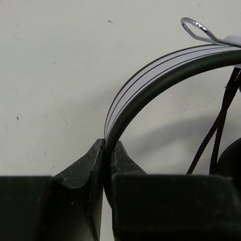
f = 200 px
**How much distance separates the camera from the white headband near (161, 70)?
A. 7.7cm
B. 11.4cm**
B. 11.4cm

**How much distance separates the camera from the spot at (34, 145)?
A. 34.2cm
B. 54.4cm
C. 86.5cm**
A. 34.2cm

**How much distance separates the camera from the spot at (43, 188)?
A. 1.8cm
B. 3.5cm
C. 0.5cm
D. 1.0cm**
B. 3.5cm

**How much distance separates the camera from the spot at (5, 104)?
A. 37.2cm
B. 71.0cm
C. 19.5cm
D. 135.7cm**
A. 37.2cm

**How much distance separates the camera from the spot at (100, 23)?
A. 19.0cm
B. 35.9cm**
B. 35.9cm

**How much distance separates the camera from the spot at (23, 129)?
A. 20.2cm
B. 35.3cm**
B. 35.3cm

